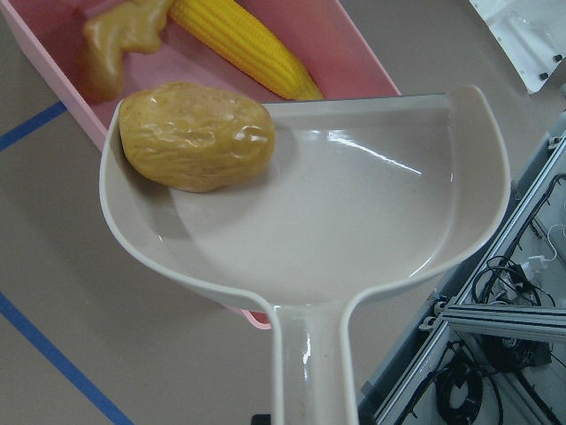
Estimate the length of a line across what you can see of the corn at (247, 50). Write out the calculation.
Real size ≈ 4.7 cm
Endpoints: (236, 66), (265, 26)
Size in pixels = √((265 − 236)² + (66 − 26)²) = 49 px
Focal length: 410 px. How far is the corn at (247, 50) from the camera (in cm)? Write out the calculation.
Distance from the camera = focal length × real size ÷ size in pixels = 410 × 4.7 ÷ 49 = 39.3 cm
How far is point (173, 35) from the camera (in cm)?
40.8
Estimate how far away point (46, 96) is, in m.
0.35
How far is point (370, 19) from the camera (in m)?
0.52
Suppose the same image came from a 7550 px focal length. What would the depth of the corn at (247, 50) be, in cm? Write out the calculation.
Distance from the camera = focal length × real size ÷ size in pixels = 7550 × 4.7 ÷ 49 = 724.2 cm
